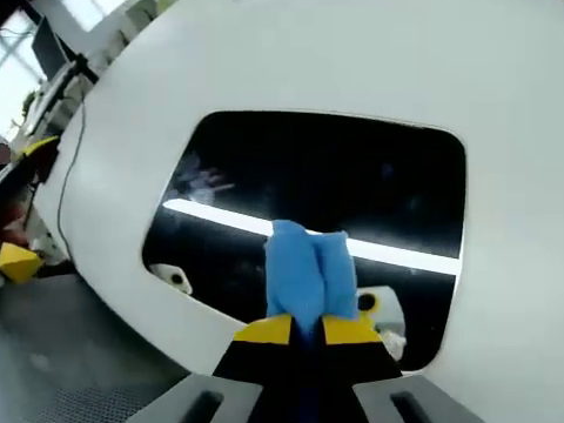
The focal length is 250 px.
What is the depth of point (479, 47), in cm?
17.6
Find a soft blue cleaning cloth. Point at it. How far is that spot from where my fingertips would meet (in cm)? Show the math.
Where the fingertips would meet: pixel (314, 307), depth ≈ 12.8 cm
Soft blue cleaning cloth: pixel (310, 279), depth ≈ 10.7 cm
Ahead = object depth − fingertip depth = 10.7 − 12.8 = -2.1 cm
Right of the fingertips ≈ -0.4 cm
Down from the fingertips ≈ -2.3 cm
Total distance = √(ahead² + right² + down²) = √((-2.1)² + (-0.4)² + (-2.3)²) = 3.1 cm
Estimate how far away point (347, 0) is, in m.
0.269
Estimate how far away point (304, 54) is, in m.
0.227
